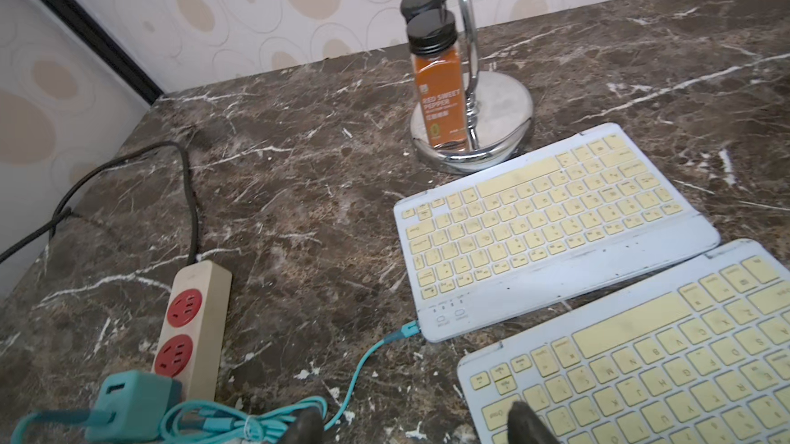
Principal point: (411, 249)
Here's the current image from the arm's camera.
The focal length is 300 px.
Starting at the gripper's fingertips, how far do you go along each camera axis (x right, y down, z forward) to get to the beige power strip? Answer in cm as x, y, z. (-21.0, 2.3, 18.9)
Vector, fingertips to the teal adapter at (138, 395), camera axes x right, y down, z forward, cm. (-19.8, 4.7, 12.0)
